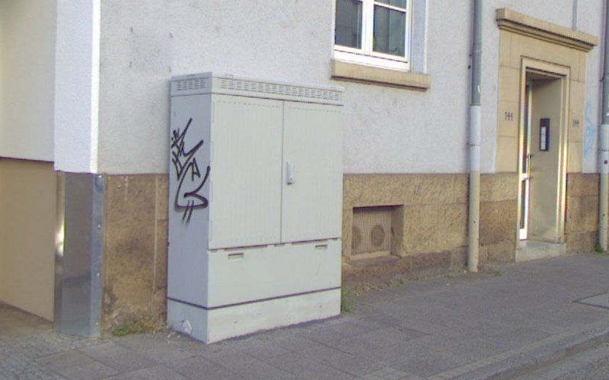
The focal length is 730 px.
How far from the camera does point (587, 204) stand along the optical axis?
420 inches

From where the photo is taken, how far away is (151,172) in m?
5.34

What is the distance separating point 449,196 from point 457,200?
159 millimetres

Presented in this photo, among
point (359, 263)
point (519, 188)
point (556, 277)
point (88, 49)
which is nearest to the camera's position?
point (88, 49)

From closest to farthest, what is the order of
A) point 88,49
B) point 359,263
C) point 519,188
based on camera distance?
1. point 88,49
2. point 359,263
3. point 519,188

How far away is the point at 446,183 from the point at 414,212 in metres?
0.64

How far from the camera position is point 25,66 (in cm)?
574

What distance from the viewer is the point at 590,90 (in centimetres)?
1056

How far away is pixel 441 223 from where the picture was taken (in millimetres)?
8044

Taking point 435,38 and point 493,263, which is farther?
point 493,263

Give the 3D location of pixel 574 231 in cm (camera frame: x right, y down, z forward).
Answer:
(374, 55, 1040)

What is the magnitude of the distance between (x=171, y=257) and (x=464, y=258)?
405 centimetres

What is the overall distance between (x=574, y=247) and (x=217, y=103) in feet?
22.9

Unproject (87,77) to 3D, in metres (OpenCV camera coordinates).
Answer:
(-1.52, -0.76, 5.05)

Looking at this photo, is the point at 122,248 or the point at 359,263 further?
the point at 359,263

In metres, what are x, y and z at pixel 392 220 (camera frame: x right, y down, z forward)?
(0.91, 0.30, 7.70)

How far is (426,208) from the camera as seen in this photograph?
7.81 metres

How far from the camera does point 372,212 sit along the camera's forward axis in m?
7.49

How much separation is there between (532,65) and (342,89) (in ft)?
12.2

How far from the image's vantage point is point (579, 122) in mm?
10385

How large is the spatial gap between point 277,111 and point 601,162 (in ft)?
23.5

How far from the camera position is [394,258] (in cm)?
748

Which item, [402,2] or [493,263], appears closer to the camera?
[402,2]
